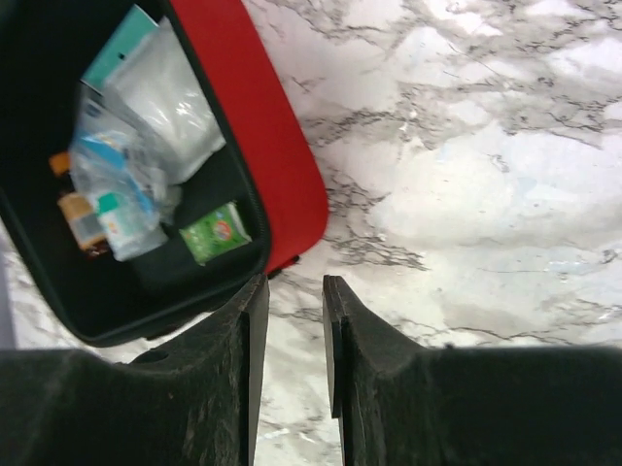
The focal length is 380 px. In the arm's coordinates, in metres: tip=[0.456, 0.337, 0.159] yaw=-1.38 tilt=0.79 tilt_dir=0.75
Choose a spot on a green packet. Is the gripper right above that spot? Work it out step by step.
Green packet: pixel (217, 233)
Going straight down, the gripper lands at: (392, 220)
Offset right in the picture ≈ -0.129 m
Offset up in the picture ≈ -0.016 m
Picture right, in the arm's axes = (cos(yaw), sin(yaw)) = (cos(-1.38), sin(-1.38)) = (0.190, -0.982)
Picture up, in the arm's axes = (-sin(yaw), cos(yaw)) = (0.982, 0.190)
Move = offset right · picture right + offset up · picture up = -0.129 · (0.190, -0.982) + (-0.016) · (0.982, 0.190) = (-0.040, 0.124) m
Goal = tip + move = (0.456, 0.337) + (-0.040, 0.124) = (0.416, 0.461) m
Distance to move = √((-0.040)² + 0.124²) = 0.130 m
Lined up (within 0.02 m)? 0.130 ≥ 0.02, so no
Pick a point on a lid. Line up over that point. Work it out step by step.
Lid: pixel (59, 162)
Going straight down, the gripper lands at: (392, 220)
Offset right in the picture ≈ -0.304 m
Offset up in the picture ≈ 0.036 m
Picture right, in the arm's axes = (cos(yaw), sin(yaw)) = (cos(-1.38), sin(-1.38)) = (0.190, -0.982)
Picture up, in the arm's axes = (-sin(yaw), cos(yaw)) = (0.982, 0.190)
Move = offset right · picture right + offset up · picture up = -0.304 · (0.190, -0.982) + 0.036 · (0.982, 0.190) = (-0.022, 0.305) m
Goal = tip + move = (0.456, 0.337) + (-0.022, 0.305) = (0.434, 0.642) m
Distance to move = √((-0.022)² + 0.305²) = 0.306 m
Lined up before moving (within 0.02 m)? 0.306 ≥ 0.02, so no
